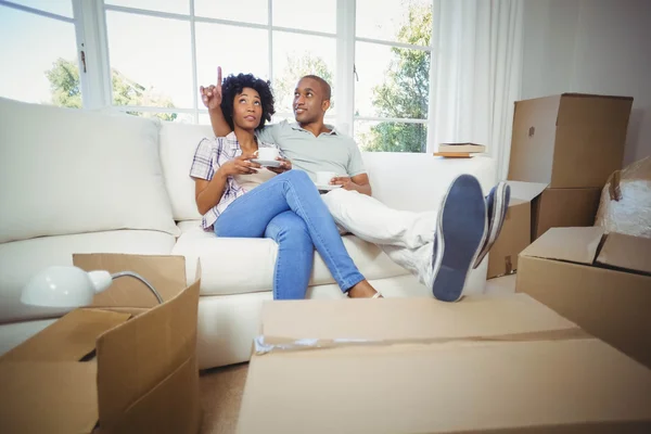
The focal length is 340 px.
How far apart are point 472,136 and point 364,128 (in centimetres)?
70

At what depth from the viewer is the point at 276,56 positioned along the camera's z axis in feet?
6.72

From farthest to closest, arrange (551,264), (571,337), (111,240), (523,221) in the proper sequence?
1. (523,221)
2. (111,240)
3. (551,264)
4. (571,337)

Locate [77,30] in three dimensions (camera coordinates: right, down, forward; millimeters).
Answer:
(-1219, -915, 1692)

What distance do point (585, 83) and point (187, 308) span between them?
2.94m

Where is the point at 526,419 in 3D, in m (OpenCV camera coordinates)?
(0.18, 0.18, 0.31)

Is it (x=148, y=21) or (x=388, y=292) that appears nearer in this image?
(x=388, y=292)

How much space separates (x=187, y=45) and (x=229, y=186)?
3.58 ft

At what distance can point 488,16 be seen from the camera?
2.12 meters

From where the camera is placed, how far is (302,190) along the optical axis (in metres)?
1.08

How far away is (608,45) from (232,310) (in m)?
2.84

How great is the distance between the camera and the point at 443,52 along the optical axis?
2.24m

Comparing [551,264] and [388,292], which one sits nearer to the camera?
[551,264]

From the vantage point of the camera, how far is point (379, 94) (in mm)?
2318

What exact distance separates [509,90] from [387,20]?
0.92 m

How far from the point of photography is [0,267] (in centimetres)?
83

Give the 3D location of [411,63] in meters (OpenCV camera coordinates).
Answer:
(0.59, -1.05, 2.36)

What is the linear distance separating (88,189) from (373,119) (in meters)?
1.73

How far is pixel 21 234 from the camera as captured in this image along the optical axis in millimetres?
990

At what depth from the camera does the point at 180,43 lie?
1.89 meters

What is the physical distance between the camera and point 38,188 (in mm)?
1015

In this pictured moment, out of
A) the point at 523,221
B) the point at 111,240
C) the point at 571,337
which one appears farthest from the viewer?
the point at 523,221

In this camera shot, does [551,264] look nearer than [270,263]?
Yes
